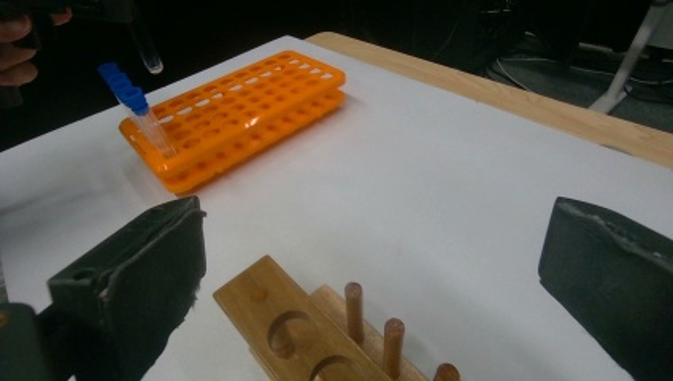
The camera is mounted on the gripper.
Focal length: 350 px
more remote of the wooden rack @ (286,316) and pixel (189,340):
Pixel (189,340).
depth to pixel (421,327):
237 mm.
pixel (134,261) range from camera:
60 mm.
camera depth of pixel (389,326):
167 mm.
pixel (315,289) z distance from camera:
266 mm.
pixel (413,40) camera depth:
1566 mm.
